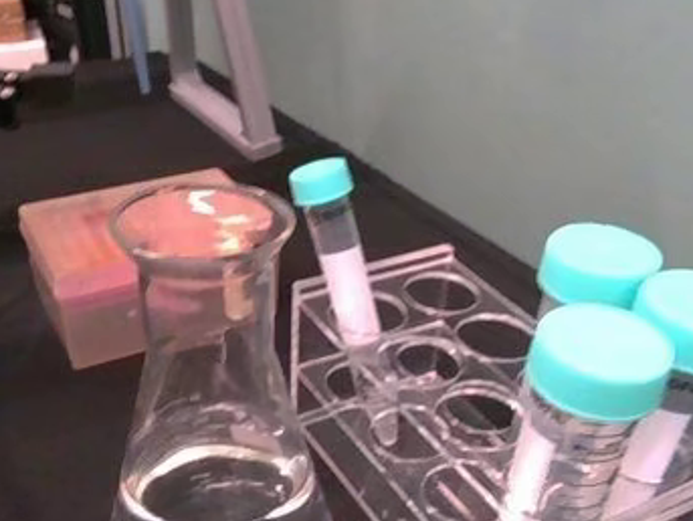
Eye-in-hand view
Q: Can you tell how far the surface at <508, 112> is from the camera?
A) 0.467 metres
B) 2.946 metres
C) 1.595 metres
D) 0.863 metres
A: D) 0.863 metres
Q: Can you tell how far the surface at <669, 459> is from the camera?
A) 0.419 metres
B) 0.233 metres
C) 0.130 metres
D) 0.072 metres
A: B) 0.233 metres
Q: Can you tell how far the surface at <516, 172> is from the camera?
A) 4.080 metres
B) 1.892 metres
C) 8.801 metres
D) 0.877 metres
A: D) 0.877 metres
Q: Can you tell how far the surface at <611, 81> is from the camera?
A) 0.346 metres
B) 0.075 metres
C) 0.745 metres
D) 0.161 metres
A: C) 0.745 metres
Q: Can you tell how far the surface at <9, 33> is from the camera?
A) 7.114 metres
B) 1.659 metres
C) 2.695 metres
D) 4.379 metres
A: B) 1.659 metres
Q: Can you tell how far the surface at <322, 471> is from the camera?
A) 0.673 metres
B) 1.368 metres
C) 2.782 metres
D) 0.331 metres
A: D) 0.331 metres
